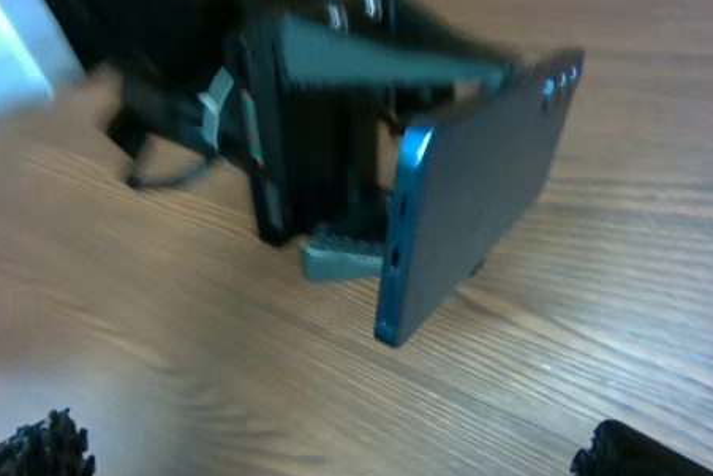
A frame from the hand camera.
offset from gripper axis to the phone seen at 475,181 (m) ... right: 0.042, up: 0.025
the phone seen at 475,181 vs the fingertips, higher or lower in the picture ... higher
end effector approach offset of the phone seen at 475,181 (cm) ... 8.8
